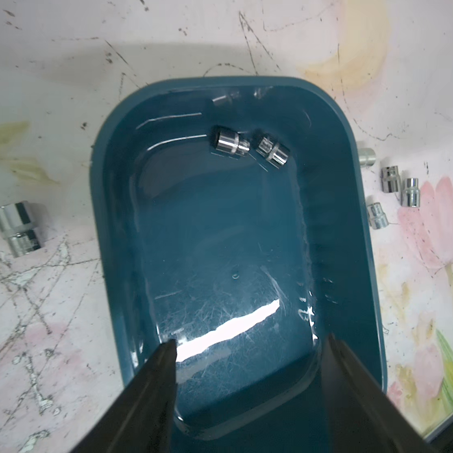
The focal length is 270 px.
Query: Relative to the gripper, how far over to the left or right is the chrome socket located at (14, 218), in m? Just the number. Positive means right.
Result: -0.138
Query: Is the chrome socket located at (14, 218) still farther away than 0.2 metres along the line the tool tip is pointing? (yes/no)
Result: no
